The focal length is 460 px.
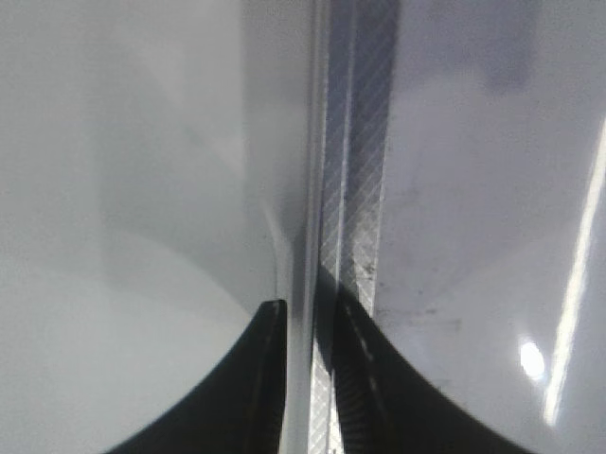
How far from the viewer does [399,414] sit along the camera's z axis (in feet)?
0.230

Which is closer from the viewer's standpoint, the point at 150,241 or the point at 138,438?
the point at 138,438

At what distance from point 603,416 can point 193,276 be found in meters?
0.140

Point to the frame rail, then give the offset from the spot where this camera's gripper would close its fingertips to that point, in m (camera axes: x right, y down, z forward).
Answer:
(346, 189), offset (0.008, -0.041, -0.007)

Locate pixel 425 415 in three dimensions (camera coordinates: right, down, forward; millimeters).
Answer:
(18, 30, 70)

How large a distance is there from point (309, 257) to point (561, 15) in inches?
3.22

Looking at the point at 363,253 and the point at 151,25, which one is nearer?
the point at 151,25

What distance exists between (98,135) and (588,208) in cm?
12.4

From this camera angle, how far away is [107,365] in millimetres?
121

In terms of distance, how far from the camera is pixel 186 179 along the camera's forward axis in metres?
0.109

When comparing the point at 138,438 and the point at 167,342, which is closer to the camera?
the point at 138,438

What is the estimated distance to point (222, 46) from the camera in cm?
10.1

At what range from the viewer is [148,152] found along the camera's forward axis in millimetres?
105

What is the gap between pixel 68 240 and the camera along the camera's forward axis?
0.109 meters

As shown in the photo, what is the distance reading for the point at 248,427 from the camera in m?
0.066

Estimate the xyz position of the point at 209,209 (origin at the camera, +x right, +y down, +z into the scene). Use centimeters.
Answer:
(-2.2, 0.0, 11.2)

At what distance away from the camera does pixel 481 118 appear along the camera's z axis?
11.2 centimetres
